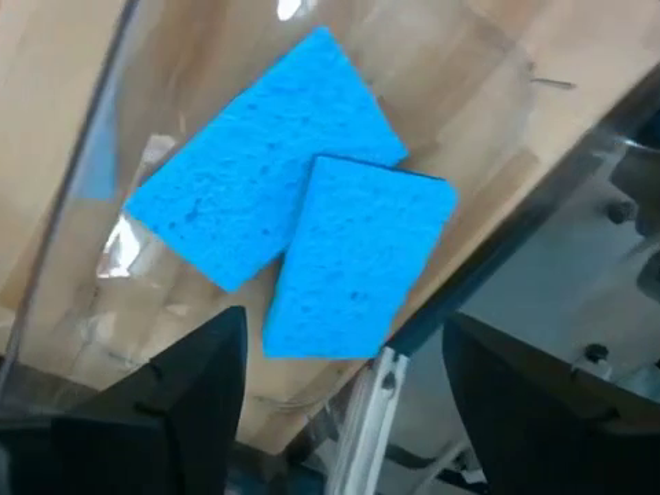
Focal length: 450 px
camera depth of the spot at pixel column 451, row 40 - 24.4 centimeters
the spot at pixel column 303, row 121 range from camera - 18.3 centimeters
measured depth of the spot at pixel column 211, row 464 - 7.8 centimeters
estimated depth of the spot at pixel column 623, row 65 - 26.9 centimeters
the spot at pixel column 18, row 143 camera depth - 21.4 centimeters
